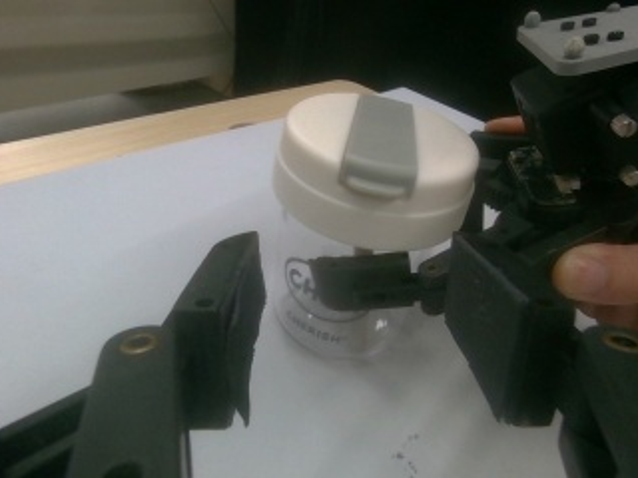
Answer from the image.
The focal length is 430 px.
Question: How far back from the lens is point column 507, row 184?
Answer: Depth: 19.1 cm.

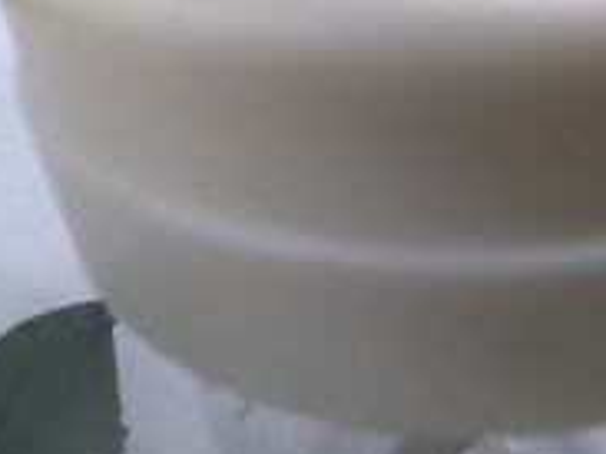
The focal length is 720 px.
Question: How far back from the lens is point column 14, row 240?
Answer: Depth: 21.6 cm.

